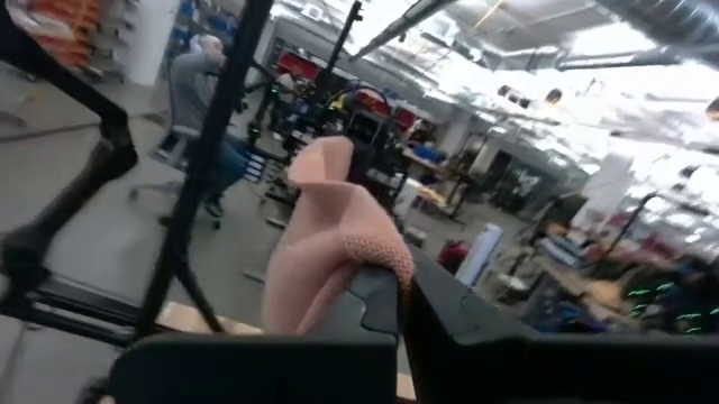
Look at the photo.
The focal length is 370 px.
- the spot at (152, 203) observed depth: 286 centimetres
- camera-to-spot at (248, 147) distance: 250 centimetres
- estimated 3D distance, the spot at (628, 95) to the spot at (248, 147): 411 centimetres
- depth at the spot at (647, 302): 316 centimetres
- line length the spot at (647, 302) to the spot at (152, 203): 425 centimetres
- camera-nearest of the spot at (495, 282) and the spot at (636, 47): the spot at (636, 47)
